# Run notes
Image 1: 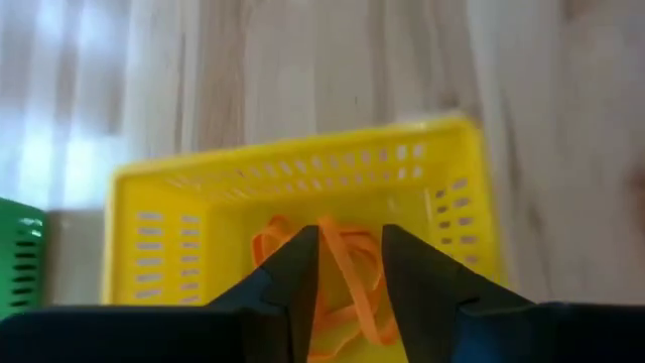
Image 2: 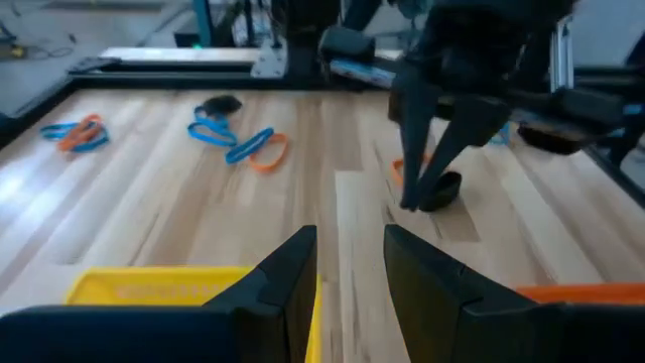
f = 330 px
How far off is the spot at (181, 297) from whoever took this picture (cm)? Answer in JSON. {"result_cm": 21.7}
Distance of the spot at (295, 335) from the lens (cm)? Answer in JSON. {"result_cm": 6.9}
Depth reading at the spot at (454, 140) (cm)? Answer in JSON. {"result_cm": 19.9}
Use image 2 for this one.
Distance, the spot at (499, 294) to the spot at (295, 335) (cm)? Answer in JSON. {"result_cm": 4.1}
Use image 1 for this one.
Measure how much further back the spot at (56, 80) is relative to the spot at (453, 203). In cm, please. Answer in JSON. {"result_cm": 10.8}
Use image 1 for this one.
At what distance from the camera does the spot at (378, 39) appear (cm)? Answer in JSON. {"result_cm": 18.6}
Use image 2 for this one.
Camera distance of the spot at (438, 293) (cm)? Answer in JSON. {"result_cm": 6.8}
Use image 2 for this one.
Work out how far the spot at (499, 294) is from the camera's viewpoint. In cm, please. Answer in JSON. {"result_cm": 6.1}
